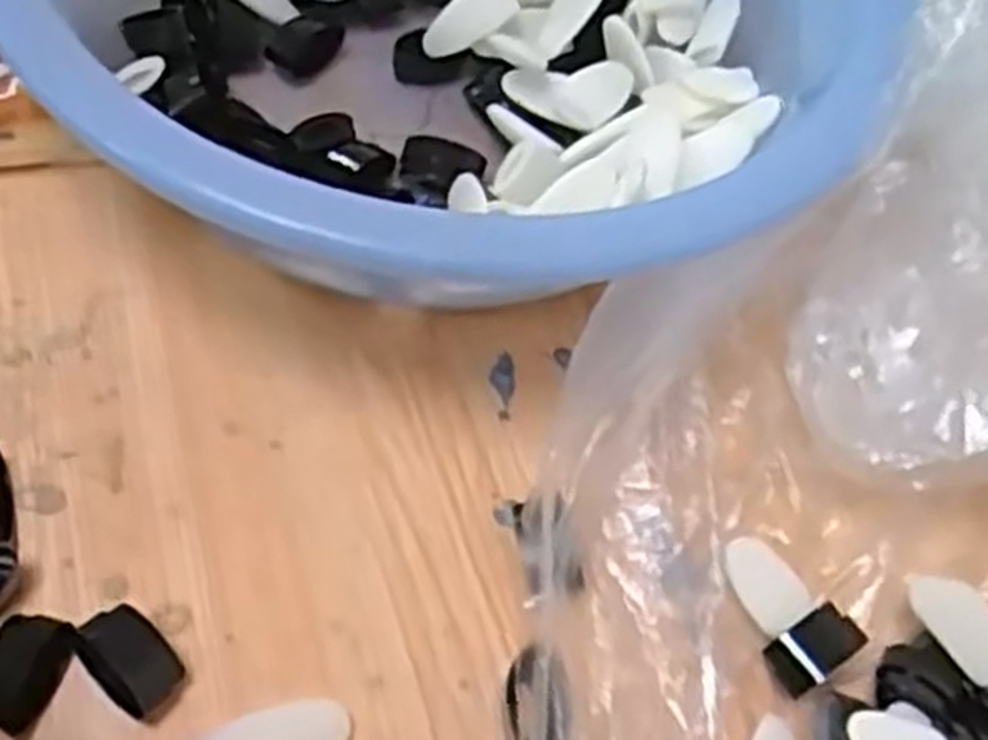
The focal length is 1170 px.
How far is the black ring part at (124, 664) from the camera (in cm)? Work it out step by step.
Opposite edges: (93, 616), (170, 709)
Actual size ≈ 3.7 cm
Size in pixels = √((170 - 93)² + (709 - 616)²) = 121 px
Distance = focal length × actual size / size in pixels = 1170 × 3.7 / 121 = 35.8 cm
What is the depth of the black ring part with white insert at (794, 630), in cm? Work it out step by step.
Opposite edges: (723, 550), (843, 670)
Actual size ≈ 5.6 cm
Size in pixels = √((843 - 723)² + (670 - 550)²) = 170 px
Distance = focal length × actual size / size in pixels = 1170 × 5.6 / 170 = 38.5 cm
